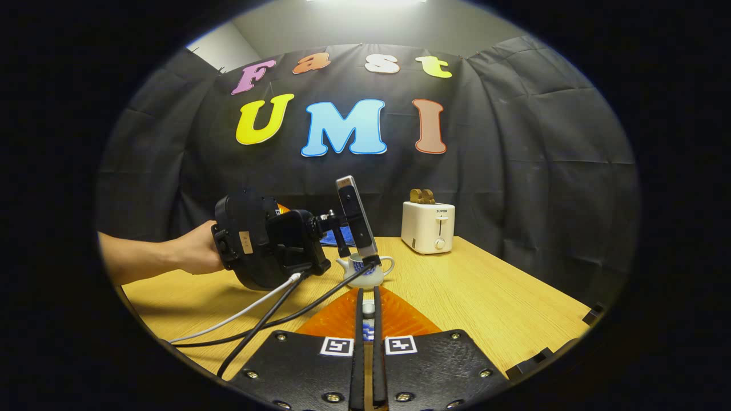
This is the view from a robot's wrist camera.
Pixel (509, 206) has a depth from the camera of 0.594 metres.
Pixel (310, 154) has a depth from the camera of 0.704 metres.
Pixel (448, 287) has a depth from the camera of 0.309 metres.
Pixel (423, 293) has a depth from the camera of 0.298 metres.
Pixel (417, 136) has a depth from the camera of 0.711 metres.
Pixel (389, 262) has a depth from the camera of 0.456 metres.
